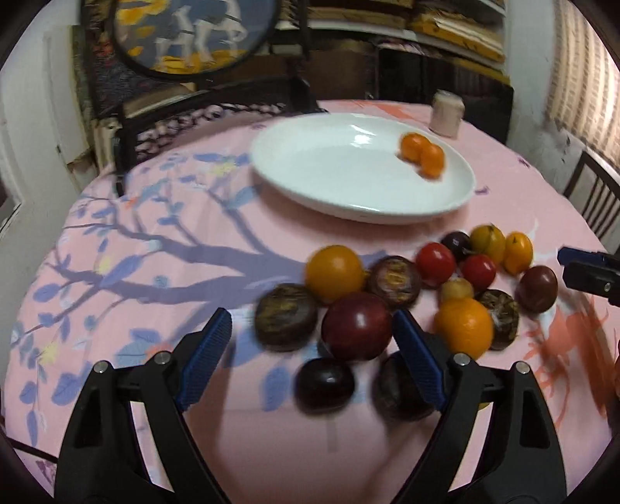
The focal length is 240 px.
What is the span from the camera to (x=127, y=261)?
0.581ft

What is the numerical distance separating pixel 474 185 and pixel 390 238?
0.113m

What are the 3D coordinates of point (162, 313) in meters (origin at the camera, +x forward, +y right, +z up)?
(0.142, -0.105, -0.048)

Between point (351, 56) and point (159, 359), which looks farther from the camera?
point (351, 56)

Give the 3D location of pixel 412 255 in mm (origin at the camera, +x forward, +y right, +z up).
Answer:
(176, 81, -8)

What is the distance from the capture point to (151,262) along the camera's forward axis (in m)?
0.176

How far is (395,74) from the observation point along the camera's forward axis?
2095 millimetres

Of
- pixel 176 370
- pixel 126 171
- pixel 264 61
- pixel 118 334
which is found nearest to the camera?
pixel 176 370

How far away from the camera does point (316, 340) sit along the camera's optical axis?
0.133 m

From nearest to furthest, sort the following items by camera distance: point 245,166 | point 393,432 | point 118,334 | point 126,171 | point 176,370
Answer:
point 176,370, point 393,432, point 118,334, point 245,166, point 126,171

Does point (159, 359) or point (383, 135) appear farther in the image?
point (383, 135)

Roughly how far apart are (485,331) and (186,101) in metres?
0.463

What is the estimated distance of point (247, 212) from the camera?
0.699 ft

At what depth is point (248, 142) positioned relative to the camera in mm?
337

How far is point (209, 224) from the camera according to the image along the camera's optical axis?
0.205 m

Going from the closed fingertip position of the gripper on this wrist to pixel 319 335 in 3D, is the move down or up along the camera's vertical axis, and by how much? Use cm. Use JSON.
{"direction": "down", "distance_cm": 1.8}

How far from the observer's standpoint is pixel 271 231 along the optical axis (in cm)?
19.6

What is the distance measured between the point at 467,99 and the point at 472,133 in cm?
148.7

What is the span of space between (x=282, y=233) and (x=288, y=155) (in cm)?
12.8

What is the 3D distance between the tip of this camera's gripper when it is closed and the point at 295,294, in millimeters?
11

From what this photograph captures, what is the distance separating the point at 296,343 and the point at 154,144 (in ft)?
1.305

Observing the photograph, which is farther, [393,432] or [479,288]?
[479,288]

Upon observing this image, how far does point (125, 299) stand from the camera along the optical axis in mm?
148

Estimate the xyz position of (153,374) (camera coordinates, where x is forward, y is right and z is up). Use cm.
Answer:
(5.9, -5.3, -4.3)

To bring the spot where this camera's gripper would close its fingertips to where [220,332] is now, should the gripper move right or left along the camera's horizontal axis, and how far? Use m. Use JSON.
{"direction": "left", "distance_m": 0.042}

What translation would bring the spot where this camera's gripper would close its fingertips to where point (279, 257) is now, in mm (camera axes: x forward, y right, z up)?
(47, -23, 26)

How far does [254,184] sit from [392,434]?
0.803 ft
